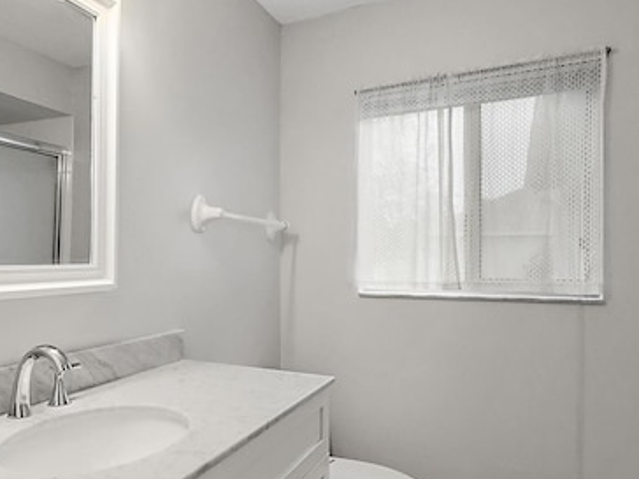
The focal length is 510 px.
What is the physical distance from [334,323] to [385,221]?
52 cm

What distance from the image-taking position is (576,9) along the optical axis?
7.07 ft

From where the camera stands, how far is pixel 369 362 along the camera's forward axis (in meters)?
2.31

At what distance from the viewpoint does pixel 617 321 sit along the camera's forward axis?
2042 millimetres

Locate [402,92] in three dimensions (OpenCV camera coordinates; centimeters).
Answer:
(33, -63, 233)

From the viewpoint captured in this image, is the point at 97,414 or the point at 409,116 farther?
the point at 409,116

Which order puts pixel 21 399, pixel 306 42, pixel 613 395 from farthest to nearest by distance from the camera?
pixel 306 42
pixel 613 395
pixel 21 399

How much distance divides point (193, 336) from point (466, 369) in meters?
1.13

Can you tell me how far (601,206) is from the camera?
2066mm

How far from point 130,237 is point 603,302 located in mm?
1705

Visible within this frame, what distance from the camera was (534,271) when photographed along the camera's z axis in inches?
83.6

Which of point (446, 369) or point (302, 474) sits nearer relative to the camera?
point (302, 474)

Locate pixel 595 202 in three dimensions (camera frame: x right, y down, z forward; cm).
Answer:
(98, -12, 208)

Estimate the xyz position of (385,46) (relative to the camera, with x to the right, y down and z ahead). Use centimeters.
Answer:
(26, -84, 238)

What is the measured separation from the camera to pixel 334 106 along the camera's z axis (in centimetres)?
244

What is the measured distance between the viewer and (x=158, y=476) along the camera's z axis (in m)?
0.74

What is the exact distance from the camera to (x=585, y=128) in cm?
210

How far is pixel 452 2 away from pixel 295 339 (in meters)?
1.61

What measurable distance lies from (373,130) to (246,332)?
105cm

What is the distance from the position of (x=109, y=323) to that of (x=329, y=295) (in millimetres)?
1215

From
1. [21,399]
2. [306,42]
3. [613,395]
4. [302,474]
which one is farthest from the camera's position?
[306,42]

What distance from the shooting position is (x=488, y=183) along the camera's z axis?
2.20 metres
